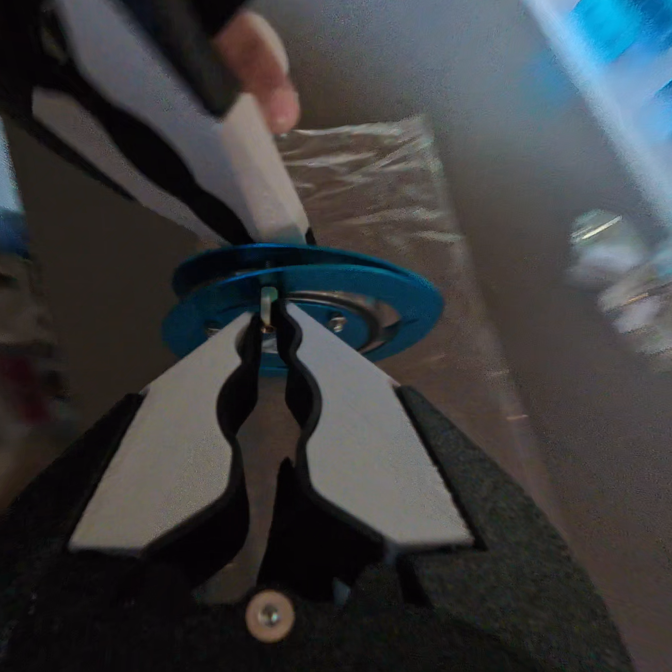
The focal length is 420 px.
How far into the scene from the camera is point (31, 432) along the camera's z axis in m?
0.263

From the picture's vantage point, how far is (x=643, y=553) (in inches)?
10.40

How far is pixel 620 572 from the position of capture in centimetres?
25.7

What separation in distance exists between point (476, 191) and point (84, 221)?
0.265 meters

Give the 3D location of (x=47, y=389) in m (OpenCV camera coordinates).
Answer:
(-0.224, 0.041, 0.288)

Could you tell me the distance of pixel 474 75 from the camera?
352mm

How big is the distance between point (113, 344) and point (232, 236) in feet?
0.416

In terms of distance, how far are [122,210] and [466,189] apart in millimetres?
235

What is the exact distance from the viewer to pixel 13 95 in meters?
0.117

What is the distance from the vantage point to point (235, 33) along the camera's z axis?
11.1cm

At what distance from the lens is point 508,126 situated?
345mm

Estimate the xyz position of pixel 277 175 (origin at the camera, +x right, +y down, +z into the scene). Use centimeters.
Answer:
(-1.9, -4.8, 12.6)

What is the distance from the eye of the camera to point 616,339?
0.308 m

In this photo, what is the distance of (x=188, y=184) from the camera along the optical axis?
13.3 centimetres

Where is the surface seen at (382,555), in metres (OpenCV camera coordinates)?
(0.006, 0.033, 0.063)
